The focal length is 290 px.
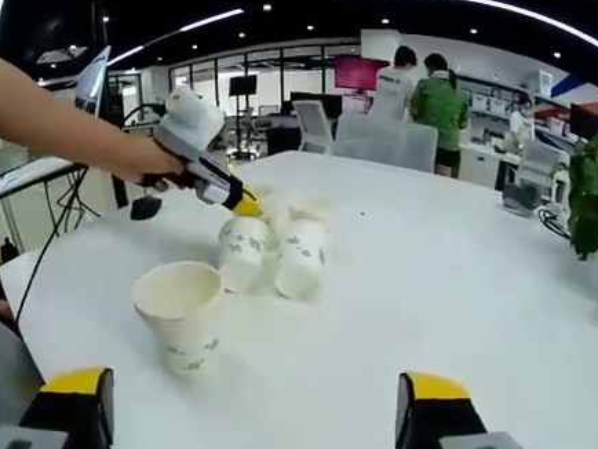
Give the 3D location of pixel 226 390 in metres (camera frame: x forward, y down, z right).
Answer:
(0.222, 0.147, -0.060)

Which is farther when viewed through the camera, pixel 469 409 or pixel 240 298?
pixel 240 298

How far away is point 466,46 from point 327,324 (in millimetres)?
5753

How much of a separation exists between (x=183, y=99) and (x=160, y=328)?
0.787 feet

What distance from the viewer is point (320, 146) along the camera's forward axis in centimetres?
241.5

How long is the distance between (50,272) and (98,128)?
0.28 m

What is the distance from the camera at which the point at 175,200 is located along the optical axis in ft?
2.22

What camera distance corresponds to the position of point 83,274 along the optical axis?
35.6 centimetres

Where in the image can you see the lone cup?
(178, 313)

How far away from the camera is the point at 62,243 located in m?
0.44

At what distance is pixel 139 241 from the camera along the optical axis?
46.6cm

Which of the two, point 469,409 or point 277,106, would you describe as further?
point 277,106

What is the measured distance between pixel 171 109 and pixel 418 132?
1.05 m

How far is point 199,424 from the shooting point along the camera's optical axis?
184 millimetres

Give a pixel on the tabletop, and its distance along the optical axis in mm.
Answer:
[459, 280], 402 mm

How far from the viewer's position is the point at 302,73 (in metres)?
5.35

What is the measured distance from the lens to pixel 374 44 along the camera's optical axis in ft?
14.69

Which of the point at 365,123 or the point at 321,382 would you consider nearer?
the point at 321,382

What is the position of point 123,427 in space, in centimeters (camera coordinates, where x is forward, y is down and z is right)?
(16.3, 17.0, -13.8)
